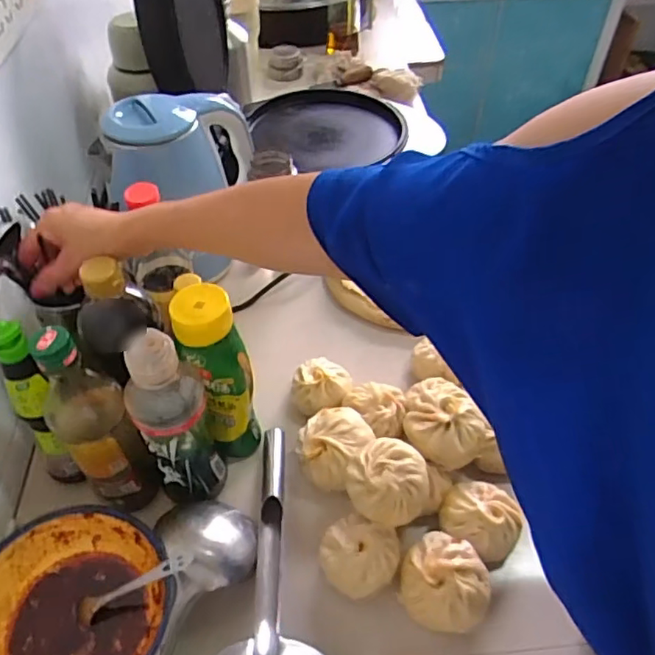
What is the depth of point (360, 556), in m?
0.52
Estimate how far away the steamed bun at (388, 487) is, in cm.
55.6
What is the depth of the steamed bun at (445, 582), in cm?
53.1
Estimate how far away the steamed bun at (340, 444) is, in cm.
61.9
